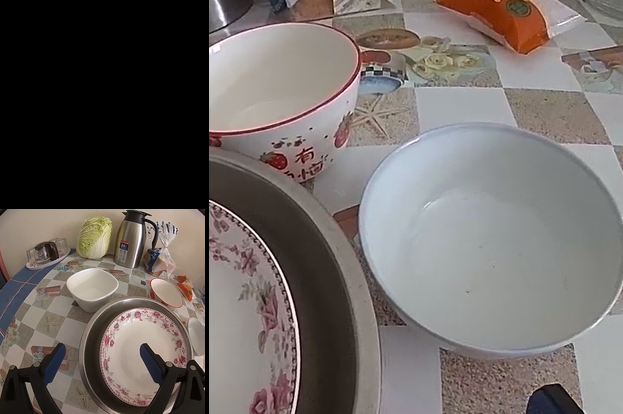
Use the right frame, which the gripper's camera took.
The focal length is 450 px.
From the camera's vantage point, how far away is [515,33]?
339mm

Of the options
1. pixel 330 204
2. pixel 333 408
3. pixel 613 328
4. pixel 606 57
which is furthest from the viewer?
pixel 606 57

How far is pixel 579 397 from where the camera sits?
186 mm

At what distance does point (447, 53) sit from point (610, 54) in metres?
0.152

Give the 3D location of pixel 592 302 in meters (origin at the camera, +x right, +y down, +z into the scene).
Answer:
(0.071, 0.036, 0.168)

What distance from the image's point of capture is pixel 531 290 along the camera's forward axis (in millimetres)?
203

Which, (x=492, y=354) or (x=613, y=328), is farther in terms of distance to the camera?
(x=613, y=328)

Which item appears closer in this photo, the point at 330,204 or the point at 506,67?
the point at 330,204

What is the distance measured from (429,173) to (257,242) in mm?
88

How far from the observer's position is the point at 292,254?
0.552ft

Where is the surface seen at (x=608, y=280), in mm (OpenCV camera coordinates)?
(79, 28, 171)

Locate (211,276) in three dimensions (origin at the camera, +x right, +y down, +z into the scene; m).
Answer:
(-0.088, 0.030, 0.180)

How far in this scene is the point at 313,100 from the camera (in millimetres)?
301

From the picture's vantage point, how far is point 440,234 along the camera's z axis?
215 millimetres

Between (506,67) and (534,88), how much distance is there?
31mm

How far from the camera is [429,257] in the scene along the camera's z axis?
0.689 feet

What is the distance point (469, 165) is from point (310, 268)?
97 millimetres

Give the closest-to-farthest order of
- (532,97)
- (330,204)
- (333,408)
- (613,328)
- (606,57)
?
(333,408), (613,328), (330,204), (532,97), (606,57)

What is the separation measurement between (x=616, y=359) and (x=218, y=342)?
18.5cm

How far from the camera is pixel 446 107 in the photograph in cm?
31.0

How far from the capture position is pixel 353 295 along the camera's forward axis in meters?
0.153

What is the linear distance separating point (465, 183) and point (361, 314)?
0.097 meters
